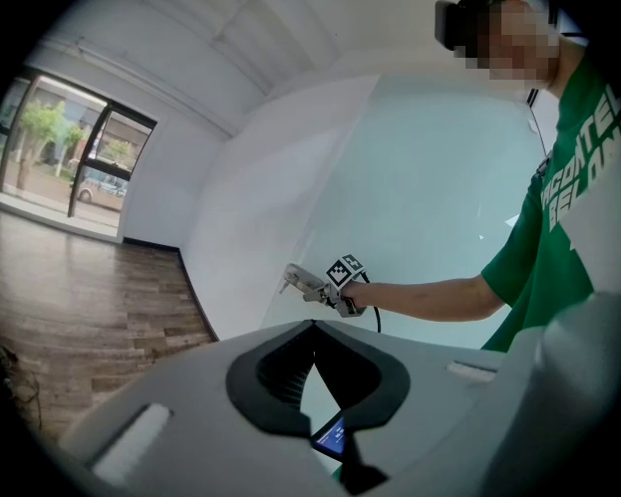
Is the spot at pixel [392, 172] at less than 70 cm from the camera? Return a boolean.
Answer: True
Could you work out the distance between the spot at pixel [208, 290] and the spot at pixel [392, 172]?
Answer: 152.3 cm.
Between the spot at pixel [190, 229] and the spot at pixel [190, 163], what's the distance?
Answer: 99.0 cm.
